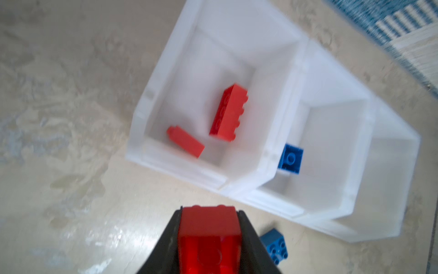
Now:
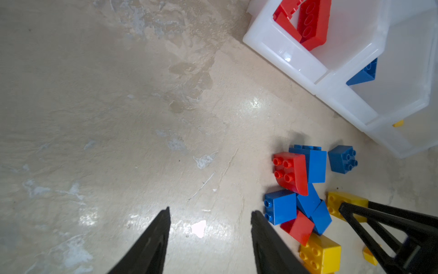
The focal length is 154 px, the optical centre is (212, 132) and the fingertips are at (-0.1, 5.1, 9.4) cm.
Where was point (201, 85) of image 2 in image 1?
[90, 194]
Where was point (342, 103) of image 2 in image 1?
[259, 201]
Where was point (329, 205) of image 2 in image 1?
out of view
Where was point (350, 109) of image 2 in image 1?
[271, 206]
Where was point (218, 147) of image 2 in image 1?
[111, 256]
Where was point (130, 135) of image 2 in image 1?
out of view
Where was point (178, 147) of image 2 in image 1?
[59, 263]
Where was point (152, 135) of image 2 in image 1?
[27, 256]
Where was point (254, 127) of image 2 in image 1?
[158, 227]
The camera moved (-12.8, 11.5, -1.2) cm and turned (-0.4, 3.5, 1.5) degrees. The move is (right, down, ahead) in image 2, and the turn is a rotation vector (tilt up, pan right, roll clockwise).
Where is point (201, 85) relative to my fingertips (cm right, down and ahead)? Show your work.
In image 1: (90, 194)
Lens distortion: small
With the camera's turn undone = (90, 194) rotated by (0.4, -3.5, -1.5) degrees = (76, 199)
Shift in x = 76 - 201 = -125 px
Pixels from centre = 76 - 212 = -136 px
Depth = (focal length * move right - pixels from centre * move ahead) / shift = (154 * (-12.8) - (-136) * (-1.2)) / (-125) = (-1971.2 - 163.2) / (-125) = -2134.4 / (-125) = 17.1 cm
Right of the camera ~ -1.2 cm
Down from the camera ~ -4.9 cm
From the fingertips = (right, down, depth) - fingertips = (-1.2, -4.9, 17.1) - (-0.1, 5.1, 9.4) = (-1.1, -10.0, 7.7) cm
If I closed now, would that point be between the fingertips? no
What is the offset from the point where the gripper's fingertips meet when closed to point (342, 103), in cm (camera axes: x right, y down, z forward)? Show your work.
In image 1: (259, 201)
Lens distortion: small
With the camera's turn undone = (259, 201) rotated by (0.4, -3.5, -1.5) degrees = (250, 197)
Shift in y = 197 - 103 = 94 px
Pixels from centre = 197 - 132 = 65 px
Depth = (focal length * move down - pixels from centre * move ahead) / shift = (154 * 11.5 - 65 * (-1.2)) / 94 = (1771 - (-78)) / 94 = 1849 / 94 = 19.7 cm
Right of the camera ~ 16.8 cm
Down from the camera ~ -3.6 cm
From the fingertips = (right, down, depth) - fingertips = (16.8, -3.6, 19.7) - (-0.1, 5.1, 9.4) = (16.9, -8.7, 10.3) cm
If I closed now, would that point be between the fingertips? no
